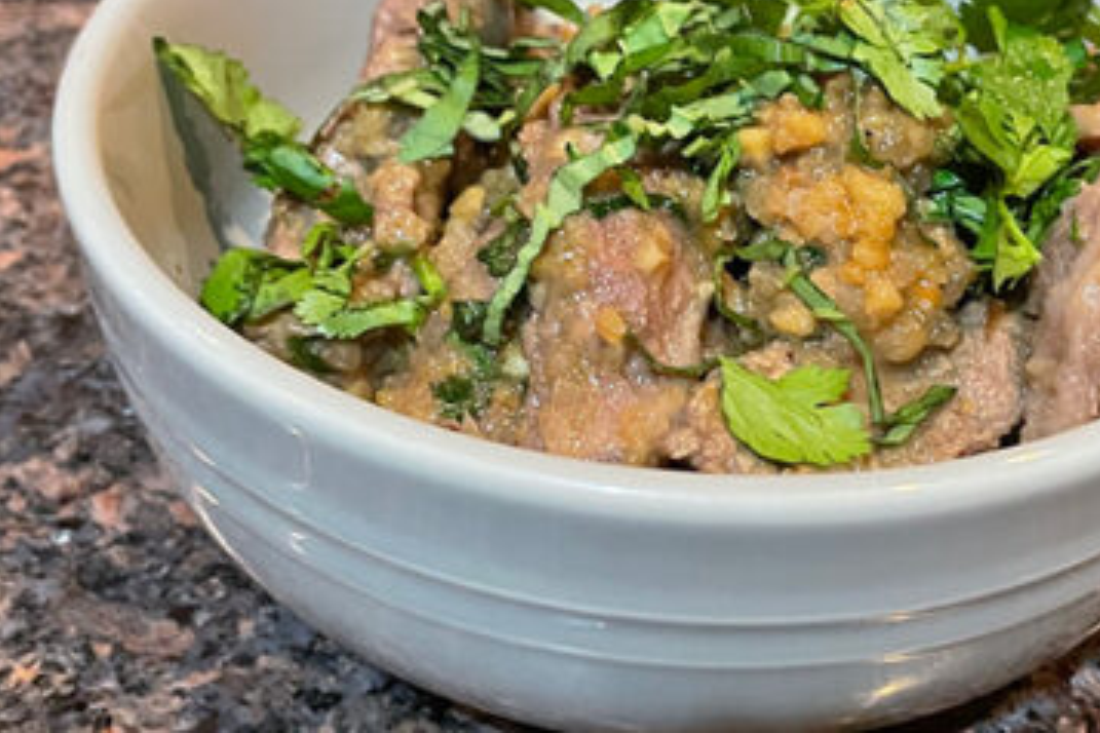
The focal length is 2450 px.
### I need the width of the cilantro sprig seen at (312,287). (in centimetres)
1.3 cm

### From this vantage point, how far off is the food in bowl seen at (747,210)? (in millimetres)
272 mm

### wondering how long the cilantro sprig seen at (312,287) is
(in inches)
1.1 in

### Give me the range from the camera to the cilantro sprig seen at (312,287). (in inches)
10.8 in

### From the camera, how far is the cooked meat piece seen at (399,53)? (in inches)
12.0 in

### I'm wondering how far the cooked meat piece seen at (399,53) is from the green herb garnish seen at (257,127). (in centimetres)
2.0 cm

